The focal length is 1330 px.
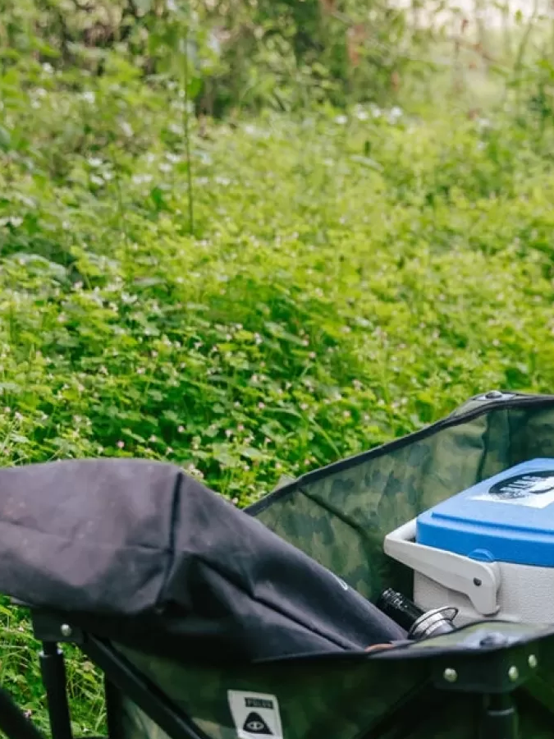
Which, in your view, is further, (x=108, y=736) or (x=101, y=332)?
(x=101, y=332)

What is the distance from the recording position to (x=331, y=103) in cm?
856

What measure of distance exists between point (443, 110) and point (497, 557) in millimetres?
6296

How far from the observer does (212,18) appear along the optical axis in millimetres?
8782

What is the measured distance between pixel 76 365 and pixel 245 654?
2494 mm

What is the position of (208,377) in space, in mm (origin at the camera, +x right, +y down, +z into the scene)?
(-218, 26, 4344)

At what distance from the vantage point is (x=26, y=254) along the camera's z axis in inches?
194

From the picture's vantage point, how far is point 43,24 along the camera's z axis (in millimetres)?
8447

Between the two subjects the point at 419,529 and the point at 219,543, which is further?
the point at 419,529

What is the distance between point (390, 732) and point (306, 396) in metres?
2.51

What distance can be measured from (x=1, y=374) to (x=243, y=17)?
5.37 meters

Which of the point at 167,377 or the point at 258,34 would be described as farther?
the point at 258,34

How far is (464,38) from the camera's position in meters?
10.3

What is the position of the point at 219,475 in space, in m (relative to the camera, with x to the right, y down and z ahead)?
(-0.17, 0.32, 4.04)

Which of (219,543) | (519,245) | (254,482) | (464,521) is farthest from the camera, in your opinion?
(519,245)

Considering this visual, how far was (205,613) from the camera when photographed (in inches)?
71.0

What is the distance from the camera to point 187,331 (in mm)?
4423

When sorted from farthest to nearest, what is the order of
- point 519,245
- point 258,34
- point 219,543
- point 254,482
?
point 258,34
point 519,245
point 254,482
point 219,543

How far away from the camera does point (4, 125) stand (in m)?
5.64

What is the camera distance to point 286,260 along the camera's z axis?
191 inches

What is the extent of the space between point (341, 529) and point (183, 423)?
4.53 ft

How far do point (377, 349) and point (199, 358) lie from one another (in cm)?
77

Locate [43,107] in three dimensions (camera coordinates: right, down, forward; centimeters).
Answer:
(-106, -120, 629)
